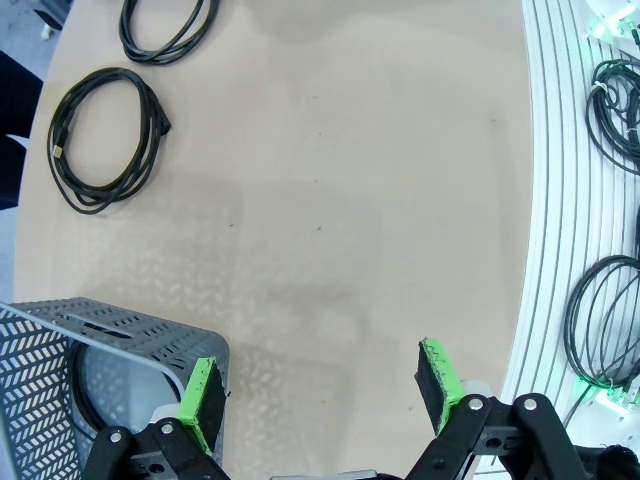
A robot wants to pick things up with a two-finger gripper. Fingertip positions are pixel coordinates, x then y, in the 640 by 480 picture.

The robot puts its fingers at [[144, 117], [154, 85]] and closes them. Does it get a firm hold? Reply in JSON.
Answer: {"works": false, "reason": "finger_hits_object"}

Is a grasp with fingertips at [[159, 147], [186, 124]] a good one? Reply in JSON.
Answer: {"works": false, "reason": "finger_hits_object"}

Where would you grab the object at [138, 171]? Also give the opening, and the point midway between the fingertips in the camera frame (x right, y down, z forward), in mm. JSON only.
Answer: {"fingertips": [[71, 217], [87, 171]], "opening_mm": 56, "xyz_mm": [-267, -55, 339]}

